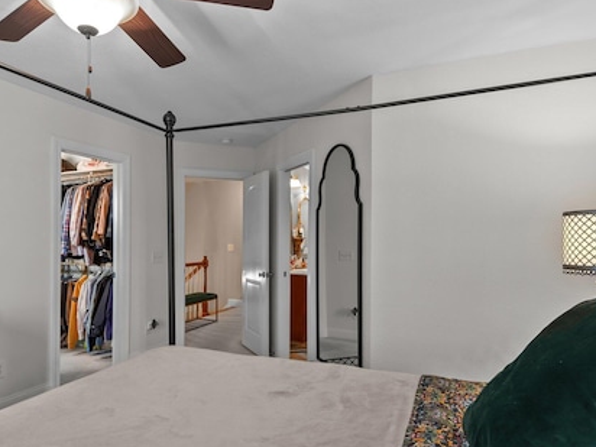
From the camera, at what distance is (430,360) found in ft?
9.84

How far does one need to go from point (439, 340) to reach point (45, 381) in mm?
2917

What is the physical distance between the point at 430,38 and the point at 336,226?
152 cm

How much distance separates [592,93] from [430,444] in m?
2.51

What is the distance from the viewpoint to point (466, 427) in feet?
3.35

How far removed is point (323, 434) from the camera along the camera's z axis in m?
1.12

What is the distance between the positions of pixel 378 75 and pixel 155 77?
1572 mm

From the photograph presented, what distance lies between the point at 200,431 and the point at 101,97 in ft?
10.1

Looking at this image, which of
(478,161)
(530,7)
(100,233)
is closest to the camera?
(530,7)

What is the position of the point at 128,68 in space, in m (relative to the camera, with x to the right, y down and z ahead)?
(-1.15, -1.04, 2.83)

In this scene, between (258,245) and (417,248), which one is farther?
(258,245)

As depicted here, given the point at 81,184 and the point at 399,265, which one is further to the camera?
the point at 81,184

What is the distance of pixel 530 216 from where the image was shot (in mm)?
2822

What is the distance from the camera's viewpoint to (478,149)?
9.66 ft

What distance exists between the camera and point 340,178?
3557mm

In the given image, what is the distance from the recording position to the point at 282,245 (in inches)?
173

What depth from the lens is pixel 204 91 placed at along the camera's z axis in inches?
132

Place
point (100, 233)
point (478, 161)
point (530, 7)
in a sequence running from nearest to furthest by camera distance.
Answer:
point (530, 7), point (478, 161), point (100, 233)

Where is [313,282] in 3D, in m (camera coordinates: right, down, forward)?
(0.12, 0.52, 3.79)

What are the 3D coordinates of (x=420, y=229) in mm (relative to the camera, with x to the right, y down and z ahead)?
(819, 45, 3065)

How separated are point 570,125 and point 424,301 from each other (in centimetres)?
136

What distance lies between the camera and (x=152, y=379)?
59.6 inches

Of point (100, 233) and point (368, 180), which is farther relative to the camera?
point (100, 233)
